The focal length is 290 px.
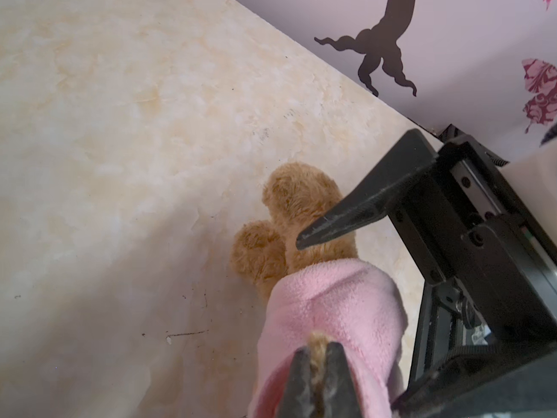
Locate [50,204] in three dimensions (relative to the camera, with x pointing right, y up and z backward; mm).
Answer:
(-214, 4, -303)

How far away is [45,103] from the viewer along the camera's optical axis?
357mm

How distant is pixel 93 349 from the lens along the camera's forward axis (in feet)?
0.837

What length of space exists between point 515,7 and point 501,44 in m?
0.056

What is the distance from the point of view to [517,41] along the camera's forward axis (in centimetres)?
44.8

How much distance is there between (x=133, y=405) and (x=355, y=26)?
65.6 cm

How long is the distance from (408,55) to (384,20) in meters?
0.081

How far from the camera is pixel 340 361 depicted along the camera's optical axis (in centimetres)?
8.4

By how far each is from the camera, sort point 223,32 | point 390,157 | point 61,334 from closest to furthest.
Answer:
1. point 390,157
2. point 61,334
3. point 223,32

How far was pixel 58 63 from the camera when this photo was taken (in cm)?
39.0

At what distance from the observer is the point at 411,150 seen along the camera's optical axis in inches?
5.18

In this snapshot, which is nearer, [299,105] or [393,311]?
[393,311]

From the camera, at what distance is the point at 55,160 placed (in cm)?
32.6

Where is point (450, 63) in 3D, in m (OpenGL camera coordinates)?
(0.343, 0.271, -0.522)

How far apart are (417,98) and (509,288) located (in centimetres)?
58.6

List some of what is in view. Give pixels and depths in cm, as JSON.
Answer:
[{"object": "bear", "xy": [290, 196], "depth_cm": 19.9}, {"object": "shirt", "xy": [334, 303], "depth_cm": 13.7}]

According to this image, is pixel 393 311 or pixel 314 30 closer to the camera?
pixel 393 311

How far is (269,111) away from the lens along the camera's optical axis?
45.3 cm
